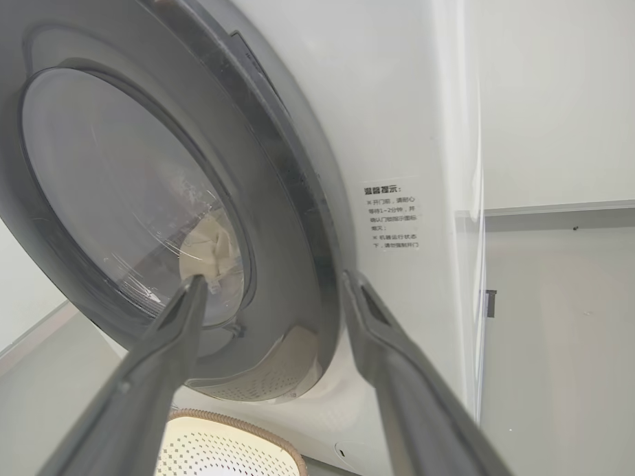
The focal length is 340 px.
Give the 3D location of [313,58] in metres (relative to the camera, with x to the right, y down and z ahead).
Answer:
(-0.003, -0.096, 0.182)

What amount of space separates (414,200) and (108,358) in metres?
0.99

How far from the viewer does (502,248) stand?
0.87m

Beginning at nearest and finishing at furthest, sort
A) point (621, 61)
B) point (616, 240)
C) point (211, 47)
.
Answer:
point (211, 47), point (621, 61), point (616, 240)

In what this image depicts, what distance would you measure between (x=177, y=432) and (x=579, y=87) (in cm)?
92.3

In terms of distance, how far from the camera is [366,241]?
0.779 ft

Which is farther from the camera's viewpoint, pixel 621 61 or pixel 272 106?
pixel 621 61

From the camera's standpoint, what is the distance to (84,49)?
7.26 inches

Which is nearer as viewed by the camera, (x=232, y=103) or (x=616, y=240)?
(x=232, y=103)

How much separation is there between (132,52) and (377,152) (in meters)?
0.15

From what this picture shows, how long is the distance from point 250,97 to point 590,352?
0.70 m

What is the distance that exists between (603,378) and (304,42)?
667 mm

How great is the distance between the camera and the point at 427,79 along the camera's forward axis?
0.562ft

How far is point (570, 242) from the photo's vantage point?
832 millimetres

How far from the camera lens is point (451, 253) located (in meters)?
0.22

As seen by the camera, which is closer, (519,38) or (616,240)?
(519,38)

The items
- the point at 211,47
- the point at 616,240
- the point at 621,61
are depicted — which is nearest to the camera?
the point at 211,47

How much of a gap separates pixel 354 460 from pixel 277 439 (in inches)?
4.42

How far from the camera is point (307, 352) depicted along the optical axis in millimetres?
264

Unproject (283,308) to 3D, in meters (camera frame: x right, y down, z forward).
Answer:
(-0.026, 0.051, 0.245)

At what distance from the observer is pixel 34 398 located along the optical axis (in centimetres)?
80.5

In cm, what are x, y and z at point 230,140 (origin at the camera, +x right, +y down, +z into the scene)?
(-4.8, -5.3, 18.0)

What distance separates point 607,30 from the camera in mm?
598
